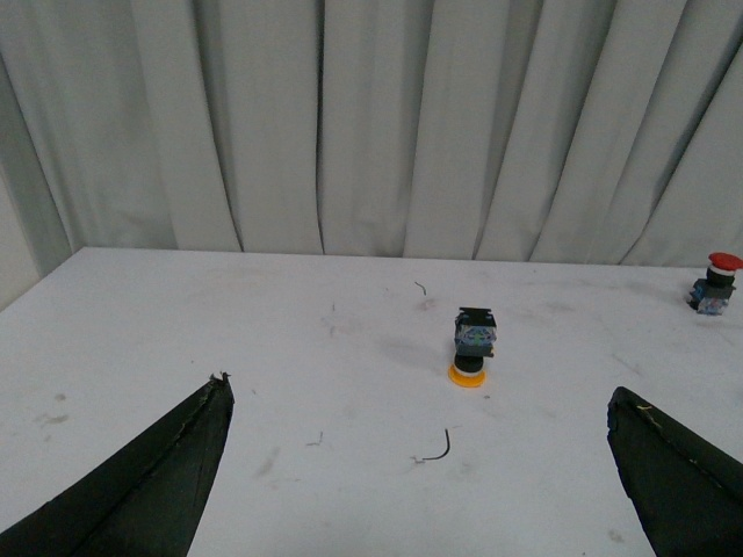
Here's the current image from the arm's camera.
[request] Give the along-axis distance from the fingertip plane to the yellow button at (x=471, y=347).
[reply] approximately 11 inches
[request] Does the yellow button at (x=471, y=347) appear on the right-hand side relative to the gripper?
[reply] yes
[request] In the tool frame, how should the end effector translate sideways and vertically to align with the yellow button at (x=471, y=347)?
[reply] 3 inches to the right, then 8 inches down
